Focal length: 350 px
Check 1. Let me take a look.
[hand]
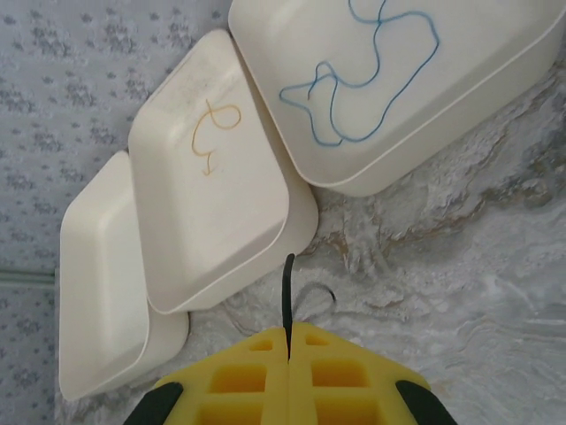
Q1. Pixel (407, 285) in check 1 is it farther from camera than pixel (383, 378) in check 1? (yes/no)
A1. Yes.

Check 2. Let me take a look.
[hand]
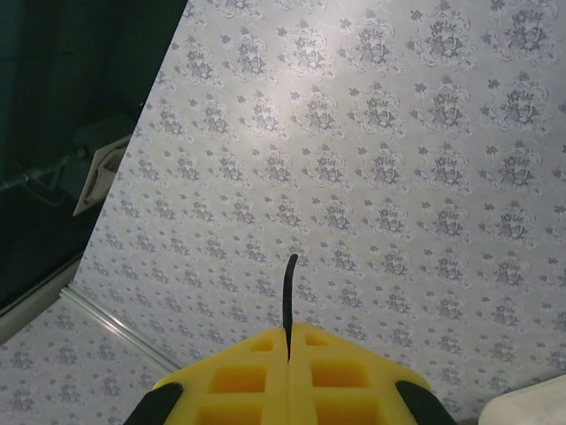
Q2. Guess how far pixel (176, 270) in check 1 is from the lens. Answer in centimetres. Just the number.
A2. 50.8

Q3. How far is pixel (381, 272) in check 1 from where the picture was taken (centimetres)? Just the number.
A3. 35.0

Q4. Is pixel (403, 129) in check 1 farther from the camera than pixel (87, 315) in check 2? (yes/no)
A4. No.

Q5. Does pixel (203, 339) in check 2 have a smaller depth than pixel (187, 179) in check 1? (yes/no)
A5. No.

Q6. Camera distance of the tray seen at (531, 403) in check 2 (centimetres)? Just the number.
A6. 63.6

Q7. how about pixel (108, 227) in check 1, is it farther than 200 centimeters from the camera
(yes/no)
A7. No.

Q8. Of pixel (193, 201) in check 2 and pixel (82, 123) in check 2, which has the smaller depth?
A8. pixel (193, 201) in check 2

